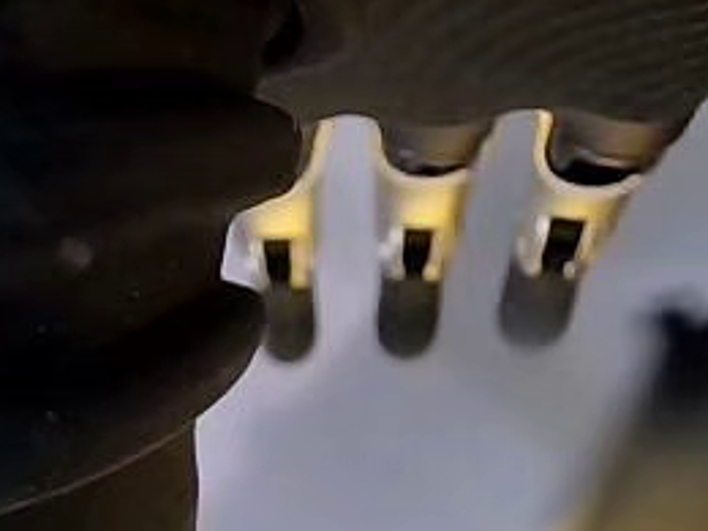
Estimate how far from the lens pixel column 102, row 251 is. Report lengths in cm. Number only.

6.6

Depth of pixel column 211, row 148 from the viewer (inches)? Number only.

2.8

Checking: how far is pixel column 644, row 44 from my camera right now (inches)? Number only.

4.0

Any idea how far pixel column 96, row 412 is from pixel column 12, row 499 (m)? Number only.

0.010

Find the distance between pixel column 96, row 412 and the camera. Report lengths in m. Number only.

0.065

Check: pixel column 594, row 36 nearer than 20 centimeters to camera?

yes

